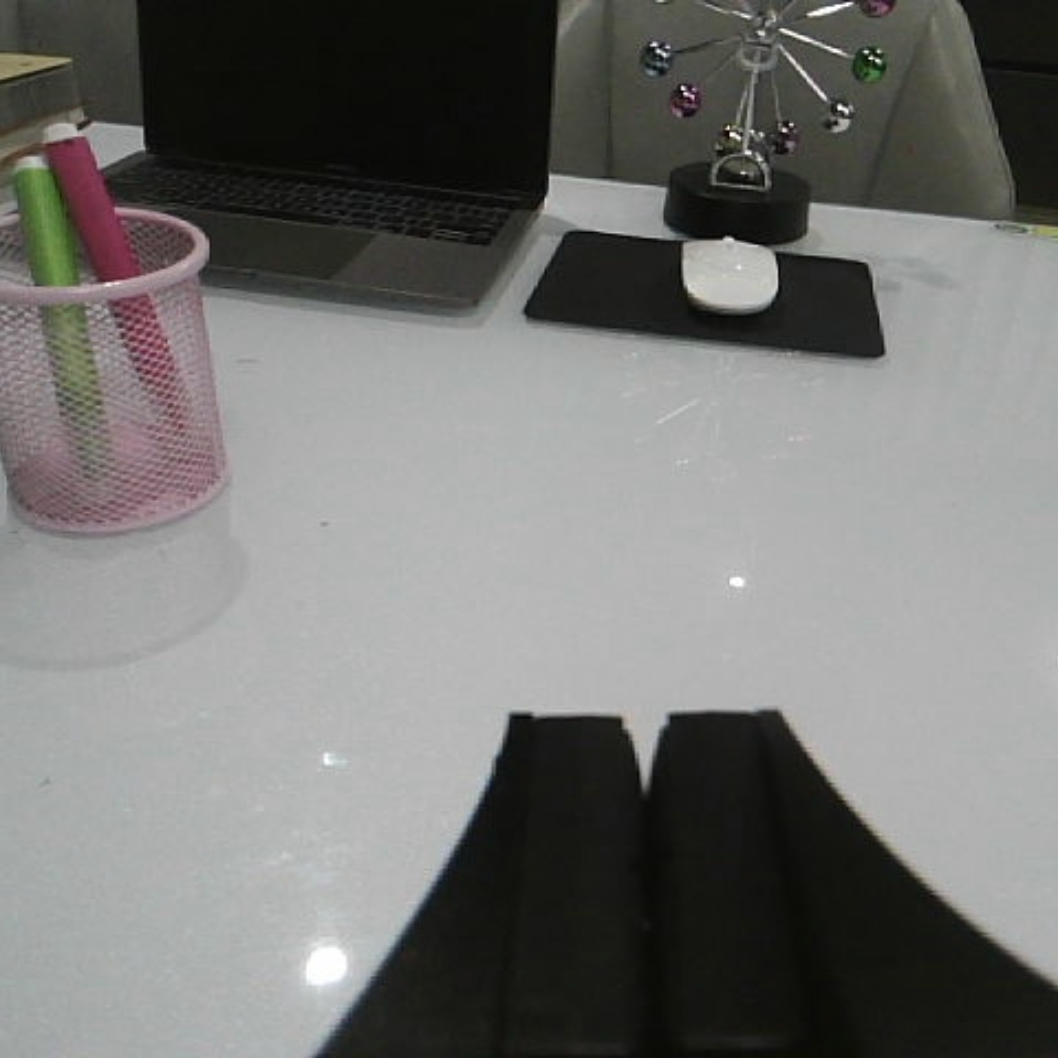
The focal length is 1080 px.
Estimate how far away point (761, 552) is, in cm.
43.6
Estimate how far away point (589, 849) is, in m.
0.091
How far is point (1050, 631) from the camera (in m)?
0.407
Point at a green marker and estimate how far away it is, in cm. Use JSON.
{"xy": [49, 241], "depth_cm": 40.8}
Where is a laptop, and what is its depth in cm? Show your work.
Position in the image: (353, 144)
Opposite edges: (145, 139), (548, 155)
Size in pixels = sqrt((548 - 145)^2 + (155 - 139)^2) = 403 px
True size ≈ 29.8 cm
Depth = focal length * true size / size in pixels = 1080 * 29.8 / 403 = 79.9 cm
